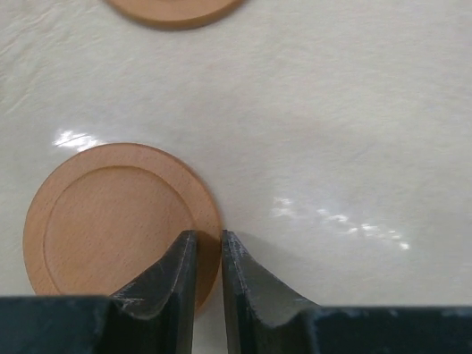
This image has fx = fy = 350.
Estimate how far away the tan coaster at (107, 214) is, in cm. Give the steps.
Real size ≈ 8.8 cm
Edges: (28, 213), (221, 230)
Size in pixels = √((221 - 28)² + (230 - 213)²) = 194 px
Distance from the camera = focal length × real size / size in pixels = 350 × 8.8 / 194 = 15.9 cm
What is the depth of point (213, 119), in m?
0.157
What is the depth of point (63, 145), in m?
0.162
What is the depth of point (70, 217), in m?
0.157
